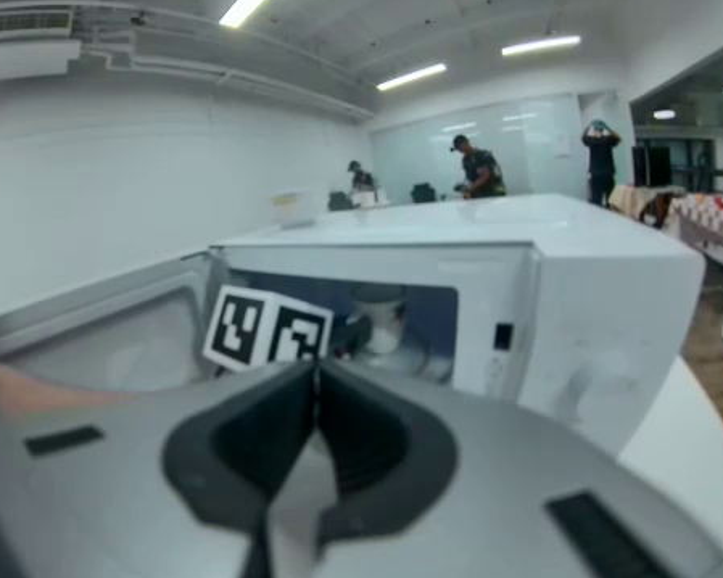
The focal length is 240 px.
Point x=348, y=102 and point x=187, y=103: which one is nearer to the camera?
point x=187, y=103

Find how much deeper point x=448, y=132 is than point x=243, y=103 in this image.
approximately 1.57 m

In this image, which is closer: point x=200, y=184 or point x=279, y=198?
point x=279, y=198

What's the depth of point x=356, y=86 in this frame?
approximately 4.09 m

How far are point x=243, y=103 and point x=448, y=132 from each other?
approximately 3.85 m

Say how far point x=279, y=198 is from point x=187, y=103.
approximately 3.43 m

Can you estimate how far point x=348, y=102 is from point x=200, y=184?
approximately 3.49 m

